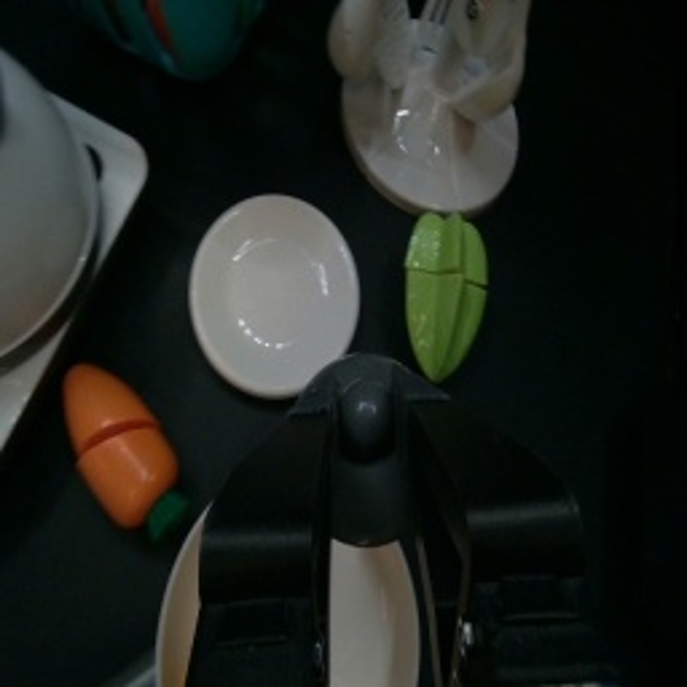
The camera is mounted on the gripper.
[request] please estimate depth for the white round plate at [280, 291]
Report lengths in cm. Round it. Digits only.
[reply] 26
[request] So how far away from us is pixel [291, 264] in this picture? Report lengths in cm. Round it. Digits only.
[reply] 26
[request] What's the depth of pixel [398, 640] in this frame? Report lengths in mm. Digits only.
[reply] 211
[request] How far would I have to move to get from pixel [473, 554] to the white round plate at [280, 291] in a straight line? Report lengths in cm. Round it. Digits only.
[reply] 20
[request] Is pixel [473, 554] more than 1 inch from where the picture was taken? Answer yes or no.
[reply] Yes.
